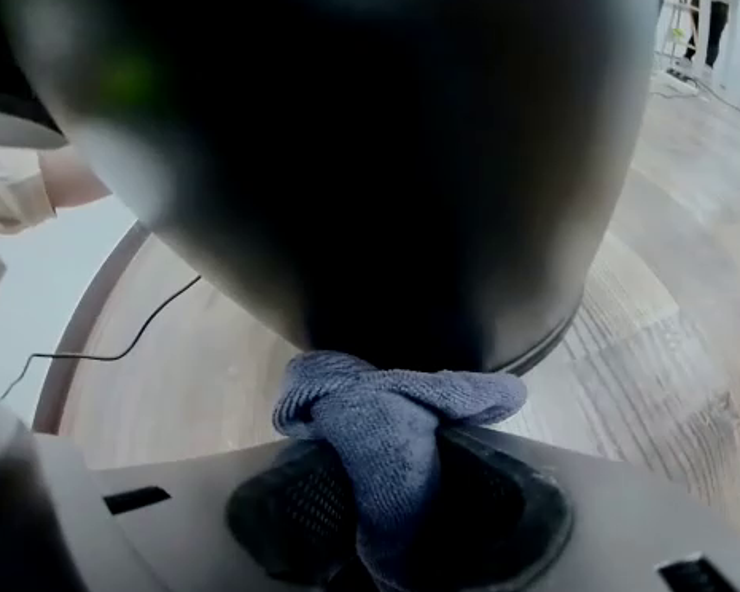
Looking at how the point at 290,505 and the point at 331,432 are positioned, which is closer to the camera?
the point at 290,505

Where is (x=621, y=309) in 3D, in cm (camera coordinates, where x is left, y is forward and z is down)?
(-14.6, 9.6, 0.7)

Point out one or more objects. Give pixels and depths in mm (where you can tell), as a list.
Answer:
- trash bin [376,140]
- cloth [382,409]: 74 mm

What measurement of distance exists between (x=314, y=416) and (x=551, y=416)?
0.355 ft

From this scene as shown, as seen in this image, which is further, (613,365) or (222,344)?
(222,344)

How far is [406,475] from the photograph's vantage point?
0.219 ft

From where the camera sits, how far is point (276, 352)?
18.0 cm

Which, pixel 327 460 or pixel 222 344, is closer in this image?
pixel 327 460

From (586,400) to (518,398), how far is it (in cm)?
4.1

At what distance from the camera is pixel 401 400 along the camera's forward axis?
0.252ft

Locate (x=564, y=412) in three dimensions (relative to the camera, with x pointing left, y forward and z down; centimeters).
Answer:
(-9.3, 8.6, 5.7)

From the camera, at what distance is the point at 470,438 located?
73 mm

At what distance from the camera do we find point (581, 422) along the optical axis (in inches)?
3.13

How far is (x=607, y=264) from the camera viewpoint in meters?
0.113

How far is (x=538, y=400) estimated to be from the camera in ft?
0.312

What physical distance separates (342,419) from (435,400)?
3.3cm

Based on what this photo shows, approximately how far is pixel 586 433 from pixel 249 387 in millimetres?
216

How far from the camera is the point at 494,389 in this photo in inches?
3.41
